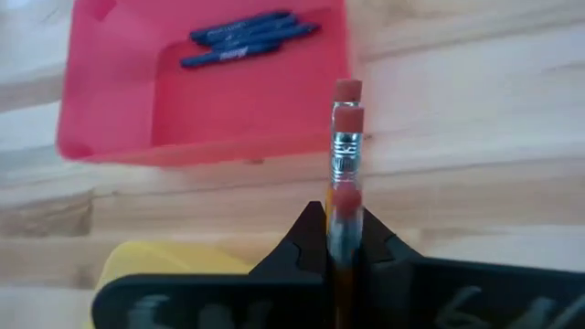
**Question:** For this photo, is pixel (124,222) or pixel (562,182) closer to the camera?
**Answer:** Pixel (562,182).

**Question:** Can you estimate how far pixel (124,222) is from pixel (546,44)? [cm]
**Answer:** 33.2 centimetres.

**Question:** what depth is pixel (147,258) at
[cm]
**Answer:** 19.0 centimetres.

